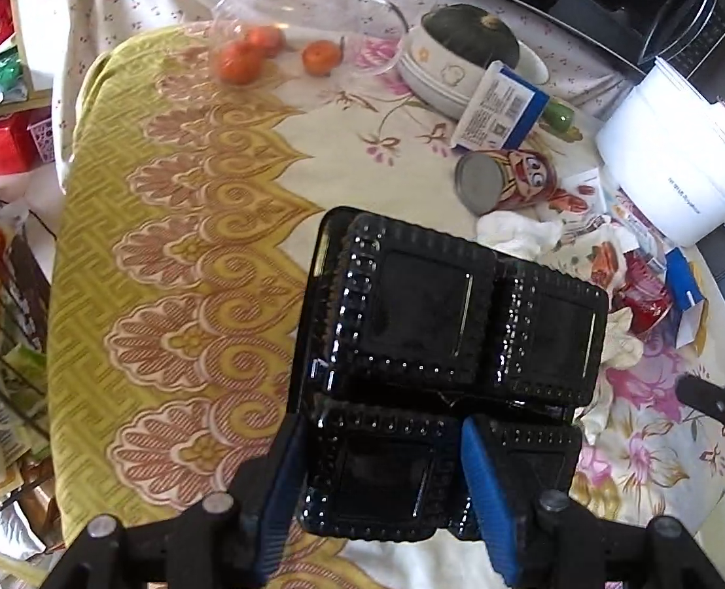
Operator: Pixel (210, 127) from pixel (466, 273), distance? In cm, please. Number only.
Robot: 25.5
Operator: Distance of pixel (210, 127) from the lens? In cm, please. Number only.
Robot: 27.9
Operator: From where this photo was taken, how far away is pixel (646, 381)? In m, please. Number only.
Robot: 0.282
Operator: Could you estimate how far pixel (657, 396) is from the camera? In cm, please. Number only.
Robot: 27.9
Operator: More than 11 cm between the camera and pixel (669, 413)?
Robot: Yes.
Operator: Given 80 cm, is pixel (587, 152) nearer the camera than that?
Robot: Yes.
